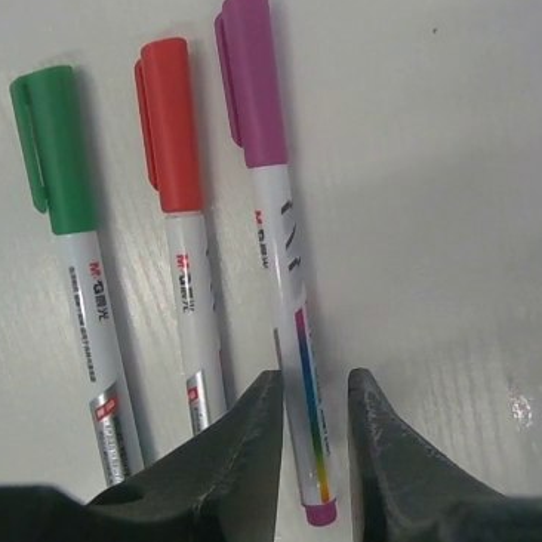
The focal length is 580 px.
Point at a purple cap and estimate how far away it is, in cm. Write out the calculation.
Pixel: (243, 24)
Edge pixels: (224, 82), (276, 75)
Span in the image = sqrt((276 - 224)**2 + (82 - 75)**2) = 52 px
Actual span ~ 1.3 cm
Depth = focal length * actual span / span in the image = 580 * 1.3 / 52 = 14.5 cm
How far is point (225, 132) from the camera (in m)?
0.150
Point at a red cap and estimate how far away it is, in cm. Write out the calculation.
Pixel: (168, 117)
Edge pixels: (159, 41), (177, 211)
Span in the image = sqrt((177 - 159)**2 + (211 - 41)**2) = 171 px
Actual span ~ 4.1 cm
Depth = focal length * actual span / span in the image = 580 * 4.1 / 171 = 13.9 cm
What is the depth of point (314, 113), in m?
0.150
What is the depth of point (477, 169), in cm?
15.4
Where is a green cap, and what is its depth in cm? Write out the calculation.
Pixel: (46, 105)
Edge pixels: (40, 70), (64, 232)
Span in the image = sqrt((64 - 40)**2 + (232 - 70)**2) = 164 px
Actual span ~ 3.9 cm
Depth = focal length * actual span / span in the image = 580 * 3.9 / 164 = 13.8 cm
